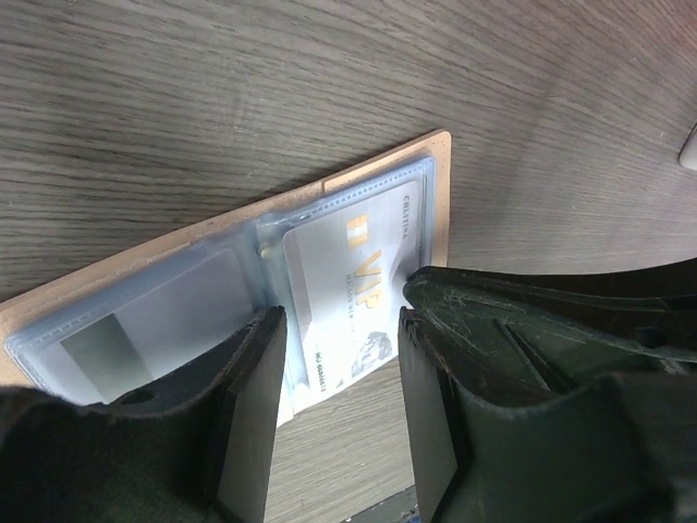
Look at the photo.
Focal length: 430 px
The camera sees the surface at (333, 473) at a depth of 242 mm.
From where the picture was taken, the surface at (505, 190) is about 204 mm away.
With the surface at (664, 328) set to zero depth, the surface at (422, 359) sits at -32 mm.
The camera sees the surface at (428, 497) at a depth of 96 mm.
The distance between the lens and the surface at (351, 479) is 260 mm.
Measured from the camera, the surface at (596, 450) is 38 mm away.
